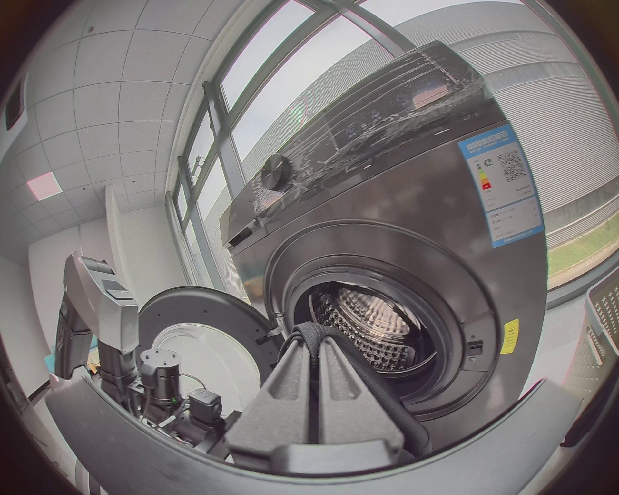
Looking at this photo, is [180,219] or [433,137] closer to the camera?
[433,137]

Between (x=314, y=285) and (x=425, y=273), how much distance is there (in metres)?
0.172

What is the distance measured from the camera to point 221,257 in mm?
2177

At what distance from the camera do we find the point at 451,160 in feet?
0.398

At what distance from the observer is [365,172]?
0.581ft

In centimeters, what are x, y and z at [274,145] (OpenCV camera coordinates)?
(-26.7, -75.9, 112.1)

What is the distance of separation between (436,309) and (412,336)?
430mm

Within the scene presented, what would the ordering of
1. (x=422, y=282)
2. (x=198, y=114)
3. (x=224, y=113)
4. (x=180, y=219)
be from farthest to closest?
(x=180, y=219) → (x=198, y=114) → (x=224, y=113) → (x=422, y=282)

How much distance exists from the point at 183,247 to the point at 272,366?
12.488ft

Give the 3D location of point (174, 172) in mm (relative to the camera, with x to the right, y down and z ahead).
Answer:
(-2733, -1504, 2627)

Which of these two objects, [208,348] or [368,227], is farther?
[208,348]

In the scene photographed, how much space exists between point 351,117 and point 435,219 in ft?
0.490

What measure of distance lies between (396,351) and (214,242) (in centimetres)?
244.6

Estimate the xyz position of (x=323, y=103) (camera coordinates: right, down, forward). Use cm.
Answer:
(8.1, -84.7, 80.0)

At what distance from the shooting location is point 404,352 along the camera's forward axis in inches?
17.98

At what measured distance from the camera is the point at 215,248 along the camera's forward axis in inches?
88.23

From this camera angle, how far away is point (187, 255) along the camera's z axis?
3103 millimetres

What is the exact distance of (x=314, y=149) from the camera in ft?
0.673

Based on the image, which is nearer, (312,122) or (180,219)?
(312,122)

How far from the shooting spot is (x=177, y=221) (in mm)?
3162

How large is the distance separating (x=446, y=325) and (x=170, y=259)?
14.105ft

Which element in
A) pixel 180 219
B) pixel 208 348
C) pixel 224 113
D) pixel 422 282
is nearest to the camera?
pixel 422 282

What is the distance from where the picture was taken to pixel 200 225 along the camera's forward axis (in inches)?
94.01
